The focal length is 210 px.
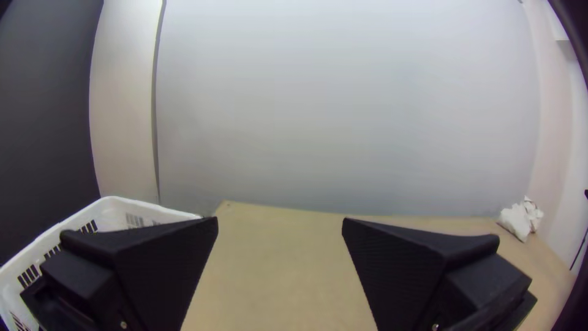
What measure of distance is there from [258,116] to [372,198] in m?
0.461

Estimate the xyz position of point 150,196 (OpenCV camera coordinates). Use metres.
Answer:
(-0.575, 0.120, 0.818)

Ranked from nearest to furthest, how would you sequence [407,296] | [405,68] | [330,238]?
[407,296], [330,238], [405,68]

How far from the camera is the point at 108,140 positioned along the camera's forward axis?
787mm

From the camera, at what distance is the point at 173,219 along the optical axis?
473 mm

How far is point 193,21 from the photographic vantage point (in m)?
0.576

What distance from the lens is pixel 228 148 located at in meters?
0.689

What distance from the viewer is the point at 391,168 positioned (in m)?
0.623

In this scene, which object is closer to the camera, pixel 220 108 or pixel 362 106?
pixel 362 106

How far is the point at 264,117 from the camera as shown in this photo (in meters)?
0.642

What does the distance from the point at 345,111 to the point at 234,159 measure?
15.22 inches

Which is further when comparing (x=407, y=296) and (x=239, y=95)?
(x=239, y=95)

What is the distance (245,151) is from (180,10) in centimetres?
61.4

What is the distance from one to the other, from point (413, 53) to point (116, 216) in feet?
3.510

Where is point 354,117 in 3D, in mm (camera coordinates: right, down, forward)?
(229, -156, 600)

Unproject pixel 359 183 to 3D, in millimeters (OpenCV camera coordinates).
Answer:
(260, 46, 654)

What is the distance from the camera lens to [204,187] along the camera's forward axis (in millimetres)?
745

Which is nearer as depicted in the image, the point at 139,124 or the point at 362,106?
the point at 362,106

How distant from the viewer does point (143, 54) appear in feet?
2.093

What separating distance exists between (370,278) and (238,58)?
681 millimetres

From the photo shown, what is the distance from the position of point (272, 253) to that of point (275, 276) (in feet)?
0.206

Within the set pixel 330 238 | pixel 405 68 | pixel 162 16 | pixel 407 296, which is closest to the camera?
pixel 407 296

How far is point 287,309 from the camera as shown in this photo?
26.3 cm
